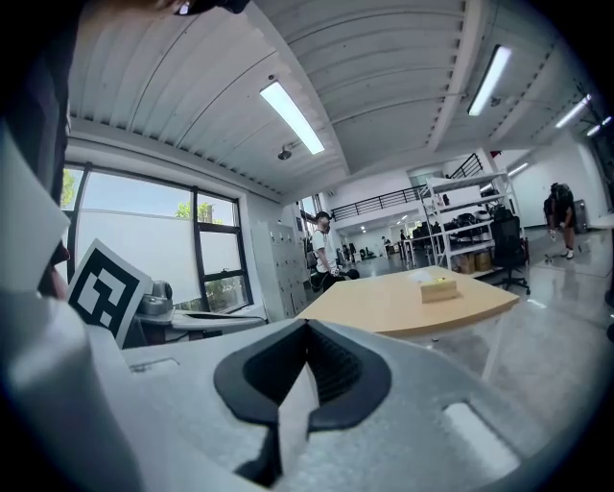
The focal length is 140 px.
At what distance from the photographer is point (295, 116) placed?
1175 millimetres

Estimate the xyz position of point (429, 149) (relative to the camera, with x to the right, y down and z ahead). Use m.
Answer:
(2.543, -2.111, 2.169)

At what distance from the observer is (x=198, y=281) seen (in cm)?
179.4

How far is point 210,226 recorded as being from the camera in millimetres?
2122

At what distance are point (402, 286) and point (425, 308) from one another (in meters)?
0.384

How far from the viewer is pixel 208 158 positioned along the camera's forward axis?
1748mm

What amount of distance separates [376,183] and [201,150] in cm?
497.9

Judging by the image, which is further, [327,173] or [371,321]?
[327,173]

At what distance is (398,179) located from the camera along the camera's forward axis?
423.2cm

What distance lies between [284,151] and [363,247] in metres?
4.209

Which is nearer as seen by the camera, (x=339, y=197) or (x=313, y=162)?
(x=313, y=162)

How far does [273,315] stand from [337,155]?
316.9cm

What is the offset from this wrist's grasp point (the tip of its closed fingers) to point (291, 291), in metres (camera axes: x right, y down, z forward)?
(-0.327, 0.734, 2.494)

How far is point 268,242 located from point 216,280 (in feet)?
3.456

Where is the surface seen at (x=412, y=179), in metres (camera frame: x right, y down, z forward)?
(3.981, -2.706, 4.594)

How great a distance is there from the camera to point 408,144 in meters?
2.198

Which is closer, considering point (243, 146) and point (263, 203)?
point (243, 146)

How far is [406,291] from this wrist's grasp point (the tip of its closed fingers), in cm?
87.1

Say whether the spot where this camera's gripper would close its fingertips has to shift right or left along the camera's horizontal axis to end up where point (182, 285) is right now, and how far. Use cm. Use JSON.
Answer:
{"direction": "left", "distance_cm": 174.0}

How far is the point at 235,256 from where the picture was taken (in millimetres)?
2529

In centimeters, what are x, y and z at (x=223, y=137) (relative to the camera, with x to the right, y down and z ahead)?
(-116.1, -149.8, 149.4)

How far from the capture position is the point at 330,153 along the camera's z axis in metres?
2.343

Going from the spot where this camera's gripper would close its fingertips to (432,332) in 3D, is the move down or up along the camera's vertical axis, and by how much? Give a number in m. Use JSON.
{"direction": "down", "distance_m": 0.226}

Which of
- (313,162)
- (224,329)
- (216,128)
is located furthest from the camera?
(313,162)

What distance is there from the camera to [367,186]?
4.670 m

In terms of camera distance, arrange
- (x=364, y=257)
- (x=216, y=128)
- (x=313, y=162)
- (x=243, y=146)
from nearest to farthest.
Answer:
(x=216, y=128) → (x=243, y=146) → (x=313, y=162) → (x=364, y=257)

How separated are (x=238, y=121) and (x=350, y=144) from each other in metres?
1.834
